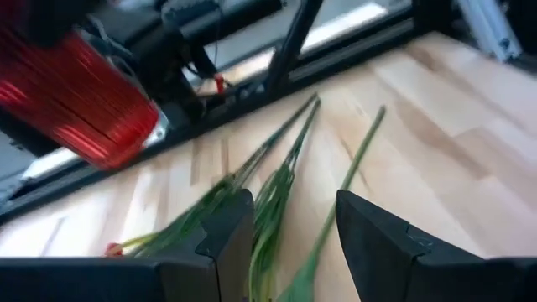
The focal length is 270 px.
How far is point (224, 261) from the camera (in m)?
0.06
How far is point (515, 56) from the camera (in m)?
0.27
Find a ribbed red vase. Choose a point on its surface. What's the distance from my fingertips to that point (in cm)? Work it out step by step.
Where the fingertips would meet: at (296, 201), depth ≈ 11.0 cm
Ribbed red vase: at (65, 92), depth ≈ 13.0 cm
Ahead = object depth − fingertip depth = 13.0 − 11.0 = 2.0 cm
Right of the fingertips ≈ -10.9 cm
Down from the fingertips ≈ -4.9 cm
Total distance = √(ahead² + right² + down²) = √(2.0² + (-10.9)² + (-4.9)²) = 12.1 cm
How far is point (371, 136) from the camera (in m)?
0.27
